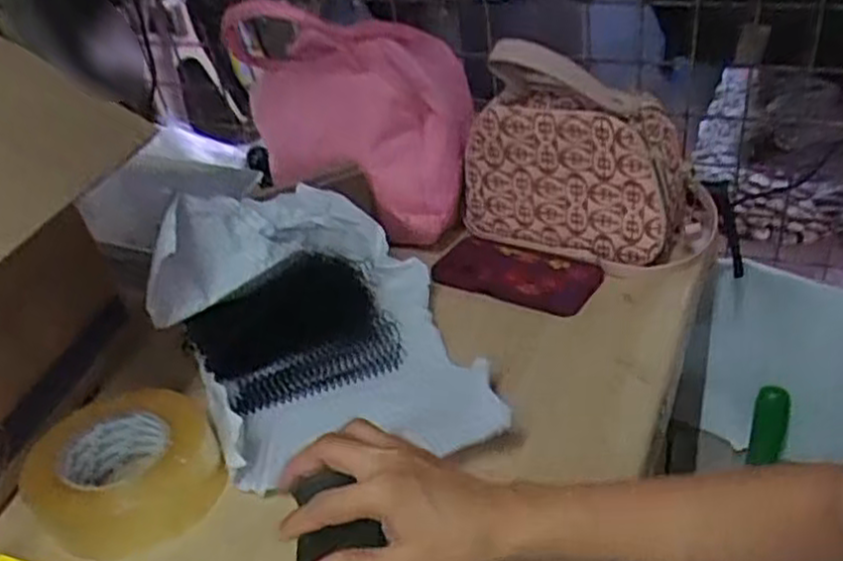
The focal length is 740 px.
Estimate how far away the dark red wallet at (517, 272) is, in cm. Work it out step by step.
Edge pixels: (439, 259), (593, 294)
True size ≈ 16.0 cm
Apparent size = √((593 − 439)² + (294 − 259)²) = 158 px
Distance from the camera = focal length × true size / apparent size = 740 × 16.0 / 158 = 74.9 cm
